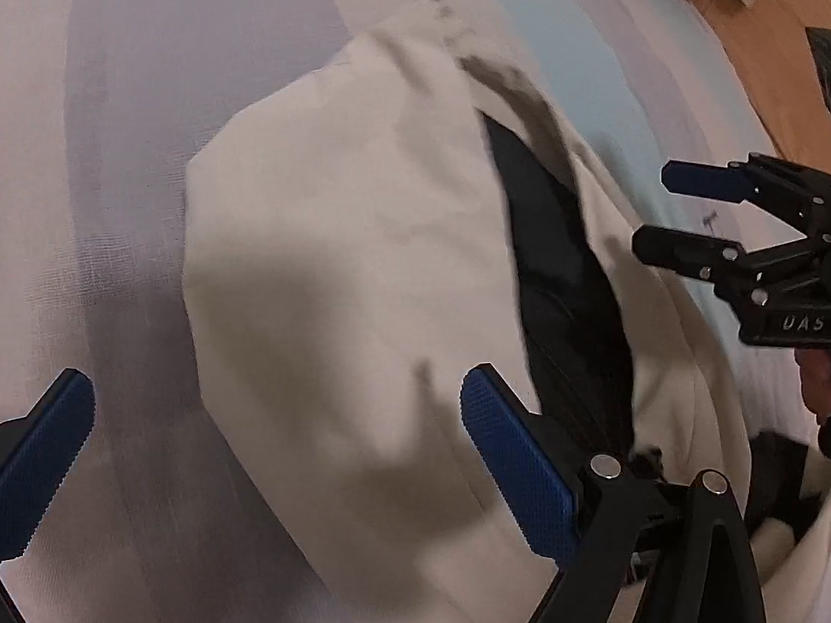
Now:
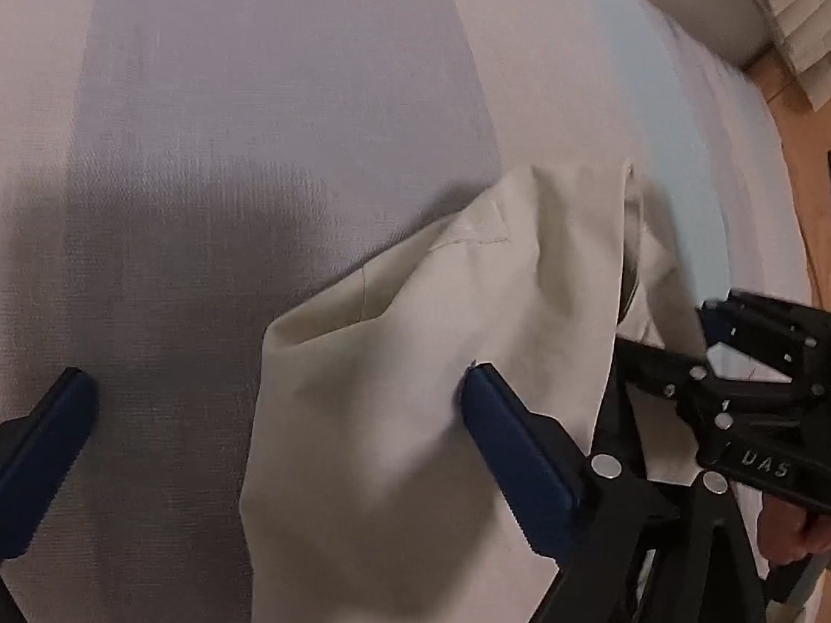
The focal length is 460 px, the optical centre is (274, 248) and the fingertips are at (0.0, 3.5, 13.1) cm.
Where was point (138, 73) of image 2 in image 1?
[107, 96]
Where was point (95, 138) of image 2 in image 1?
[81, 151]
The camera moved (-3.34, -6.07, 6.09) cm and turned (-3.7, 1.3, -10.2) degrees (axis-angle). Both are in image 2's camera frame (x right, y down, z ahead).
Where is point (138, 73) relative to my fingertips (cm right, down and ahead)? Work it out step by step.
Same point in image 1: (107, 96)
Lens distortion: too large to triangulate
Depth ~ 13.0 cm
Right of the camera ~ -4.2 cm
Down from the camera ~ -5.4 cm
Offset = (right, down, depth) - fingertips = (-4.2, -5.4, 13.0) - (0.0, 3.5, 13.1) = (-4.2, -8.9, -0.1) cm
Would the fingertips close on that exact spot? no
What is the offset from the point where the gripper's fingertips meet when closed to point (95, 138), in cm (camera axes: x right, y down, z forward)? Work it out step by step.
Same point in image 1: (81, 151)
Lens distortion: too large to triangulate
Depth ~ 12.4 cm
Right of the camera ~ -5.2 cm
Down from the camera ~ -3.2 cm
Offset = (right, down, depth) - fingertips = (-5.2, -3.2, 12.4) - (0.0, 3.5, 13.1) = (-5.2, -6.7, -0.7) cm
Would the fingertips close on that exact spot? no
